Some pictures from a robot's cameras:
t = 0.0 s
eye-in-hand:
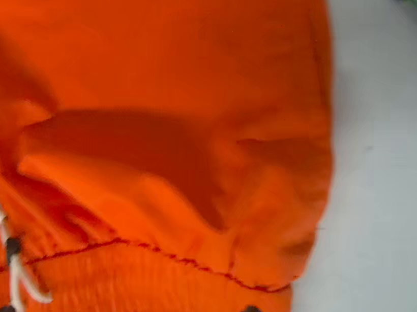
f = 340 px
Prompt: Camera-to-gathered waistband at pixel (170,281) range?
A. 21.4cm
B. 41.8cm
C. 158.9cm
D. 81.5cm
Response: A. 21.4cm

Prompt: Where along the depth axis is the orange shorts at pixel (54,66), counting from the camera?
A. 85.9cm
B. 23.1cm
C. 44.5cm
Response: B. 23.1cm

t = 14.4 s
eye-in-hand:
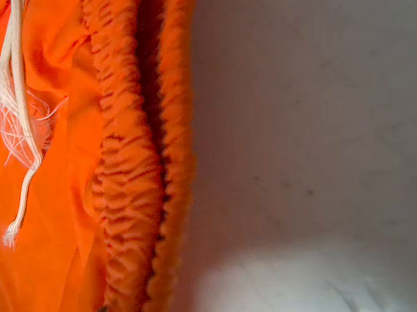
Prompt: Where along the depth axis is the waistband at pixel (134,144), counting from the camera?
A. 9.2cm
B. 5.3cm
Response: A. 9.2cm

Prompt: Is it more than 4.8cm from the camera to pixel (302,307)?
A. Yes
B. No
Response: A. Yes

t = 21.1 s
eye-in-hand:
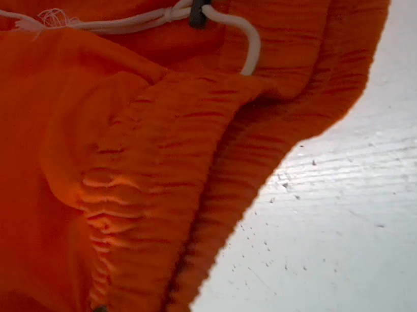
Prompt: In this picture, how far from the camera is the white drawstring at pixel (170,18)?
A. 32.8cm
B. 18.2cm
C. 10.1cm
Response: B. 18.2cm

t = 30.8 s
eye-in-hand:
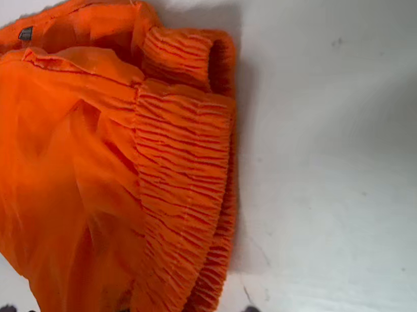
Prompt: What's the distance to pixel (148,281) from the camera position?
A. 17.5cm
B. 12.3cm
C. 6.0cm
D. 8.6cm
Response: A. 17.5cm

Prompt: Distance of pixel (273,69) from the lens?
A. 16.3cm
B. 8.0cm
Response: A. 16.3cm

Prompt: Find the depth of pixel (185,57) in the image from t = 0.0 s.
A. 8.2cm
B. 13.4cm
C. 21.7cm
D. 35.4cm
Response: C. 21.7cm

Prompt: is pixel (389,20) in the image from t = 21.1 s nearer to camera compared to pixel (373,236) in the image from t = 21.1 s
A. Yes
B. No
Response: A. Yes

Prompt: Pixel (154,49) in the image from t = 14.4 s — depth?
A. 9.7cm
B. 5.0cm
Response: A. 9.7cm

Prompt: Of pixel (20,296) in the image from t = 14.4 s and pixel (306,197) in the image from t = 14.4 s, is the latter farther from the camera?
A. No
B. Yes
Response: A. No

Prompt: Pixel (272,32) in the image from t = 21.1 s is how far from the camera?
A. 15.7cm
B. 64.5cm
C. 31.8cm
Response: A. 15.7cm

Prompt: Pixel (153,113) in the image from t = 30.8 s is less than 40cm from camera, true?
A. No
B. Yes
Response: B. Yes

